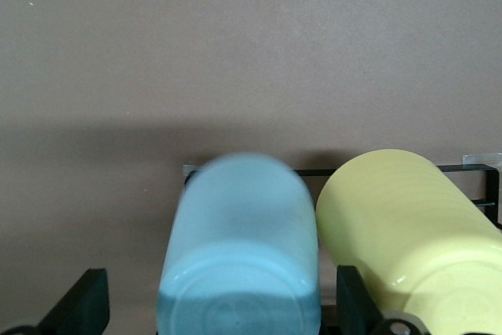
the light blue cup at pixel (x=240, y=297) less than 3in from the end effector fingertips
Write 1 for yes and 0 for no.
1
